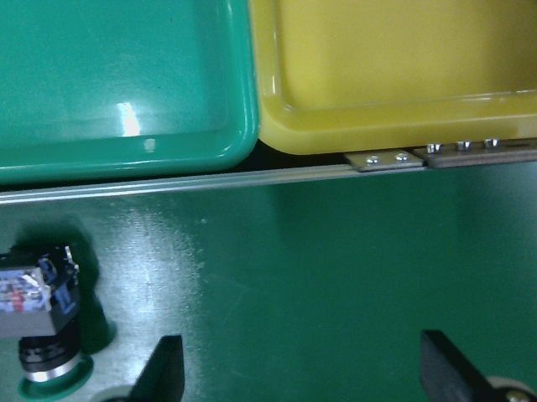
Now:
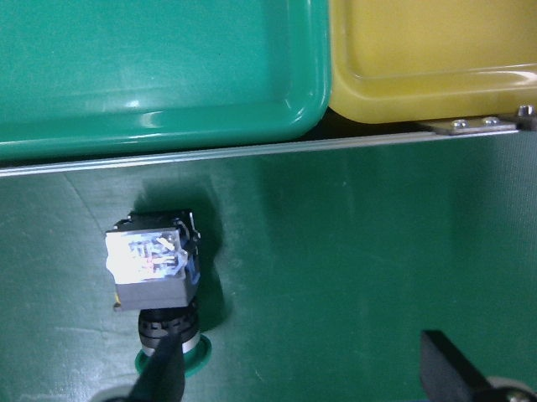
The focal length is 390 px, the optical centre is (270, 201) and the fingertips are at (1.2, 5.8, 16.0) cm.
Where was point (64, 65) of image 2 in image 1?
[15, 96]
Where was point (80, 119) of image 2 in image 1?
[32, 147]
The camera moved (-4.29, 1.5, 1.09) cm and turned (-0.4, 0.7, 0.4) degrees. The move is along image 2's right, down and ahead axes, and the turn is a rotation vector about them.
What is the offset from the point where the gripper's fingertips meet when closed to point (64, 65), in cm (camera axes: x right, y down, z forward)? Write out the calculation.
In image 1: (15, 96)
Lens distortion: small
With the camera's turn undone = (15, 96) rotated by (0.4, -0.7, -0.4) degrees = (7, 94)
Shift in x = 7 - 64 = -57 px
Pixels from centre = 7 - 270 = -263 px
Depth = (focal length * move right - pixels from centre * move ahead) / shift = (390 * (-4.29) - (-263) * 1.09) / (-57) = (-1673.1 - (-286.67)) / (-57) = -1386.43 / (-57) = 24.3 cm
Right of the camera = (x - centre x) * depth / focal length = (64 - 270) * 24.3 / 390 = -12.8 cm
Down from the camera = (y - centre y) * depth / focal length = (65 - 201) * 24.3 / 390 = -8.5 cm
From the fingertips = (right, down, depth) - fingertips = (-12.8, -8.5, 24.3) - (1.2, 5.8, 16.0) = (-14.0, -14.3, 8.3) cm
Would closing now pinch that exact spot? no
